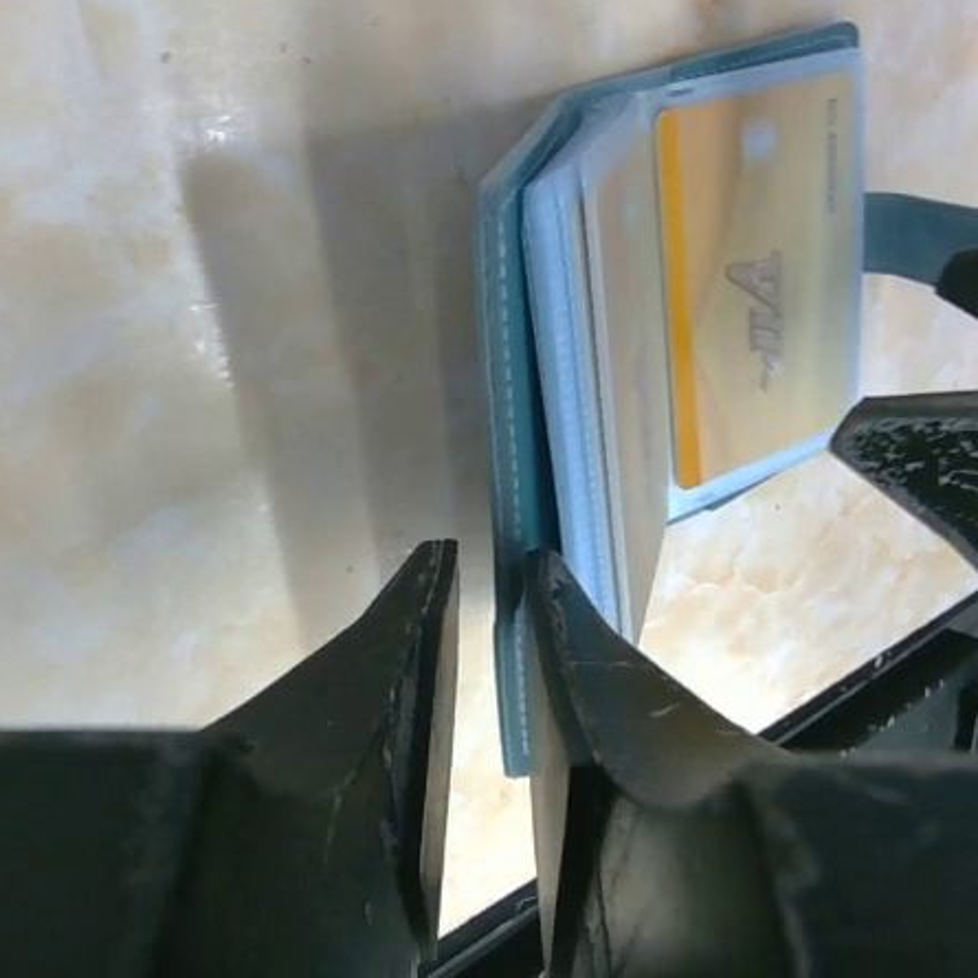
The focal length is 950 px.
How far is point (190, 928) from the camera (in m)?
0.034
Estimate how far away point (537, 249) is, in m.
0.128
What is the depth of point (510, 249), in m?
0.128
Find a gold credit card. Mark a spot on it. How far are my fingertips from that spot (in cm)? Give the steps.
Where the fingertips would meet: at (483, 574), depth ≈ 14.9 cm
Gold credit card: at (757, 148), depth ≈ 19.7 cm
Forward = object depth − fingertip depth = 19.7 − 14.9 = 4.8 cm
Right of the fingertips ≈ 5.7 cm
Down from the fingertips ≈ -8.2 cm
Straight-line distance = √(forward² + right² + down²) = √(4.8² + 5.7² + (-8.2)²) = 11.1 cm
